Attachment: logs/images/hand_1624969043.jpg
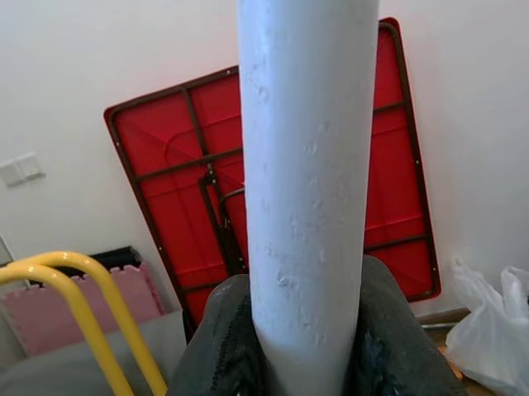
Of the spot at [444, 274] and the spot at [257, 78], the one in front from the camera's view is the spot at [257, 78].
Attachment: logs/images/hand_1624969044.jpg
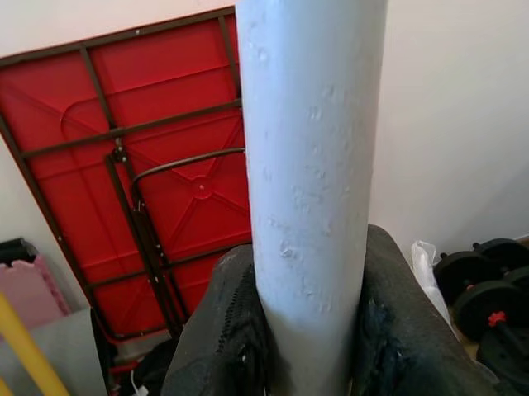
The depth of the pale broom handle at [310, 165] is 0.06m.
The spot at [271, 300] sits 0.06m from the camera.
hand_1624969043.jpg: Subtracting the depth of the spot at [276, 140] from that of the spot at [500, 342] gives 0.84m.
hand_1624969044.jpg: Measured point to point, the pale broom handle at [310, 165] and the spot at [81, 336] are 1.02m apart.
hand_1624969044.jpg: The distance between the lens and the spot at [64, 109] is 0.83m.
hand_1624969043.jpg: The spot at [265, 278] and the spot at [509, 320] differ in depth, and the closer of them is the spot at [265, 278].
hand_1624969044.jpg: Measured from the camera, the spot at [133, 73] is 0.83m away.
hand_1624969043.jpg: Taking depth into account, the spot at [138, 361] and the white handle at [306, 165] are 1.02m apart.
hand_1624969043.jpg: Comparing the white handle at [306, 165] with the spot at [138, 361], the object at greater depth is the spot at [138, 361].
